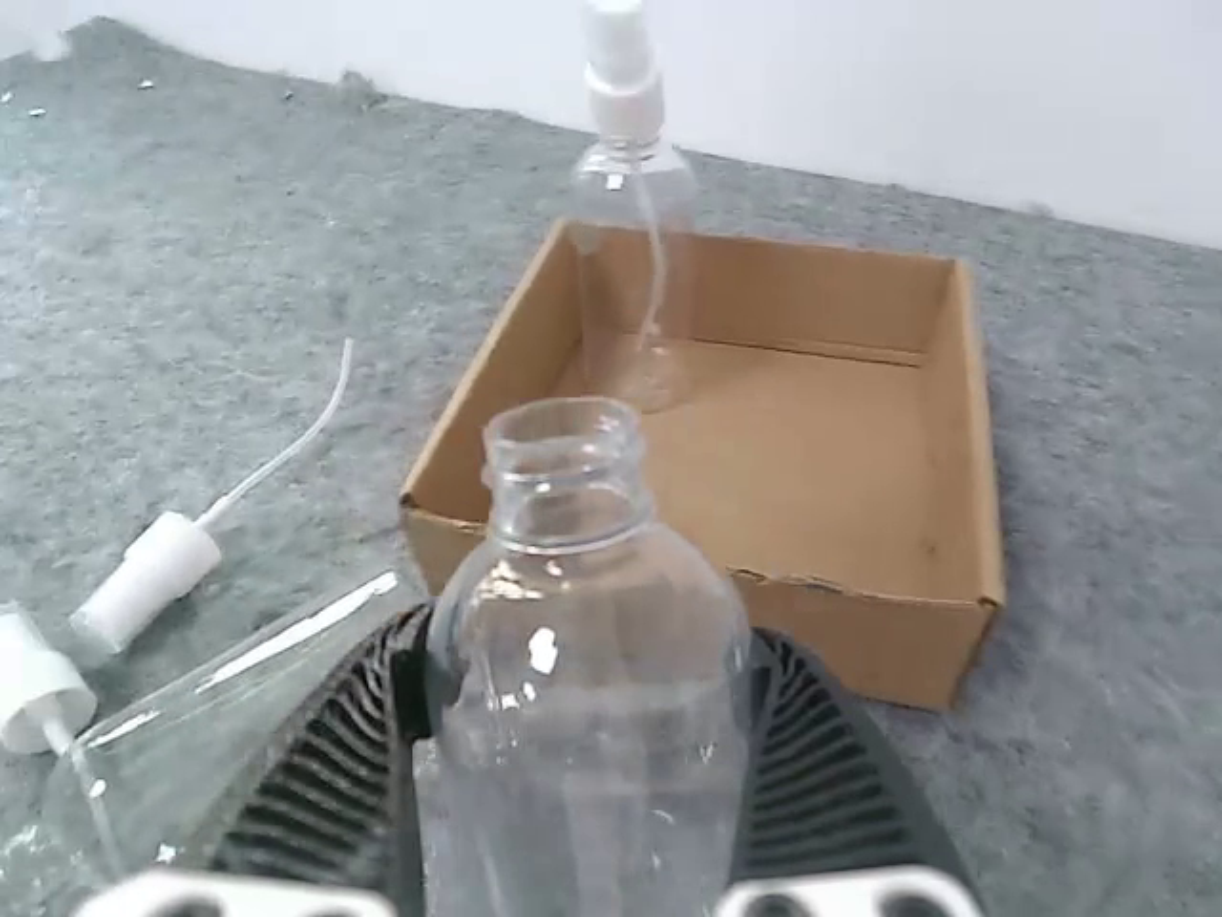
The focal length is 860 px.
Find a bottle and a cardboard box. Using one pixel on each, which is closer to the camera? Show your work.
Bottle: pixel (587, 688), depth ≈ 10.8 cm
Cardboard box: pixel (825, 457), depth ≈ 31.2 cm
Depths: 10.8 < 31.2
Closer to the camera: bottle
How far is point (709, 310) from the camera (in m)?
0.348
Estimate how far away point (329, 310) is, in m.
0.388
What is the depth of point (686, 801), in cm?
11.3
